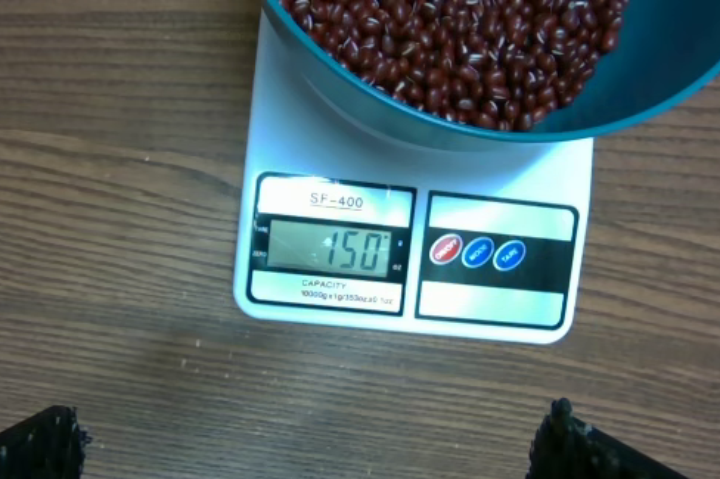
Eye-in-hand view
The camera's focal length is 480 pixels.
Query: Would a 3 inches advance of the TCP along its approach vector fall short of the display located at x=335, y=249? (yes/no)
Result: yes
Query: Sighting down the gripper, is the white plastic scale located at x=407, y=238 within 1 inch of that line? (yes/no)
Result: no
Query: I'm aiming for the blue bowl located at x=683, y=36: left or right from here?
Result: right
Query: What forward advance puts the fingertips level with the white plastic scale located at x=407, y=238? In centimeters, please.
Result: approximately 12.1 centimeters
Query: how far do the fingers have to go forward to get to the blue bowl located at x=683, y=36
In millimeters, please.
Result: approximately 99 millimeters
